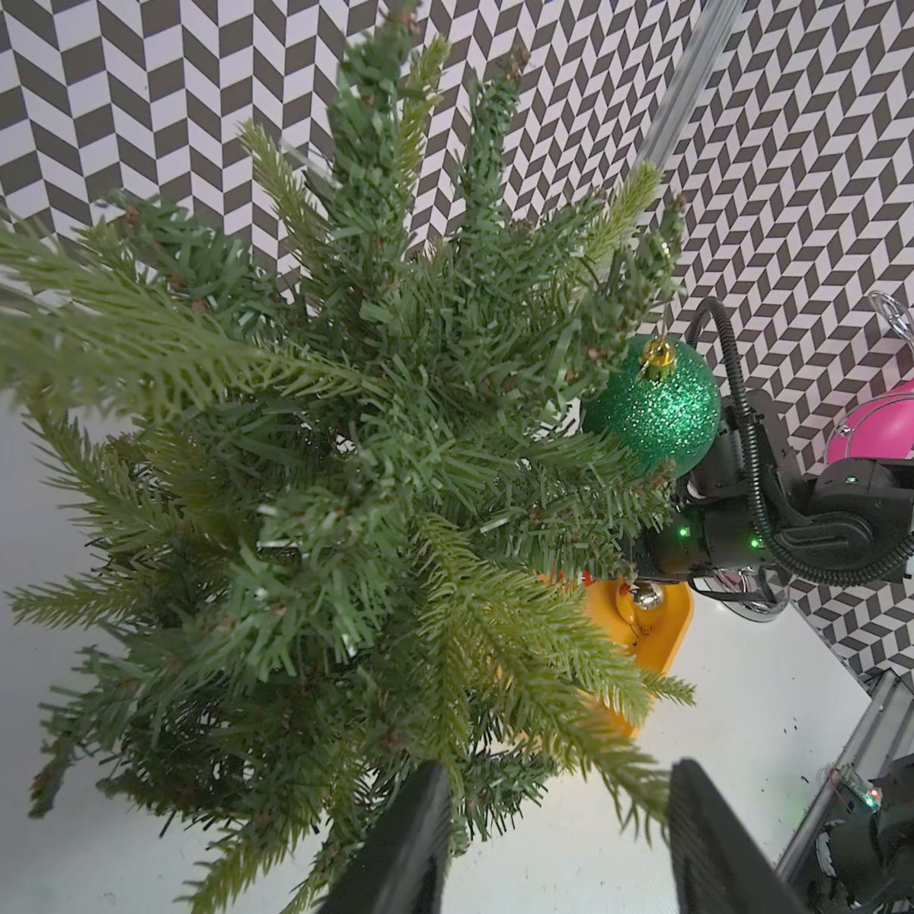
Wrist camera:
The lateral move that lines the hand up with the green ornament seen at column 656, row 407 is 48 mm to the right.
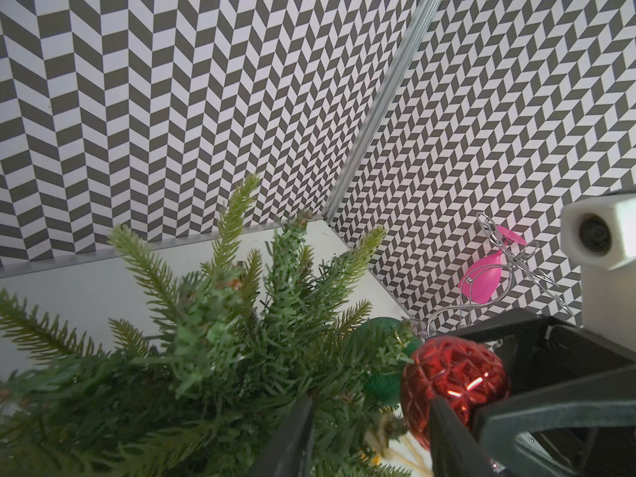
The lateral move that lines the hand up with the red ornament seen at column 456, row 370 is 45 mm to the right.
